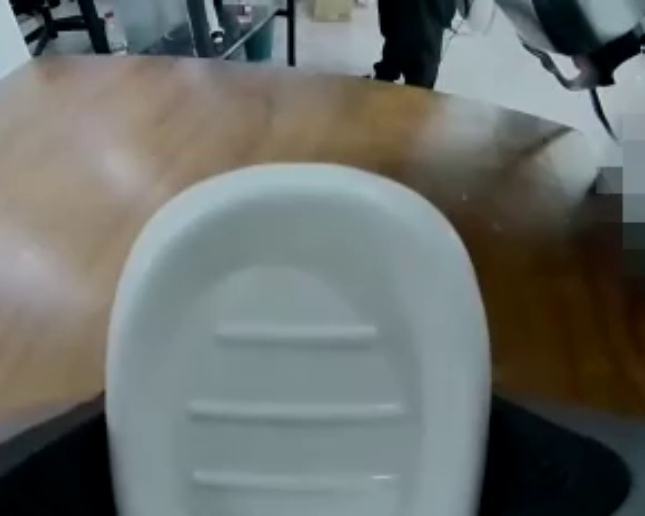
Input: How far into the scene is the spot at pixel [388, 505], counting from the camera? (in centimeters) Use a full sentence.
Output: In camera coordinates, the spot at pixel [388, 505] has a depth of 7.6 centimeters.
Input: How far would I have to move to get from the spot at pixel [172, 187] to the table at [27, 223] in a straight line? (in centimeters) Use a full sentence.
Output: Taking depth into account, the spot at pixel [172, 187] and the table at [27, 223] are 9.3 centimeters apart.
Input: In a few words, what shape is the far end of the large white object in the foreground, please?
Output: Rounded, like an arch
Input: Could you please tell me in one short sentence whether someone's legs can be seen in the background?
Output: Yes, someone's legs in dark trousers can be seen in the background.
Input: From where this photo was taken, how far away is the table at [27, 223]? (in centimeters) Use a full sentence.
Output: Along the camera's viewing axis, the table at [27, 223] is 15.6 centimeters out.
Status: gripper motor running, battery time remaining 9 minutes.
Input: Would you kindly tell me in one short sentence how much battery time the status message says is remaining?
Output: The status message says 9 minutes of battery time remain.
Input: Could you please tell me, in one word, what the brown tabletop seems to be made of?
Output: Wood
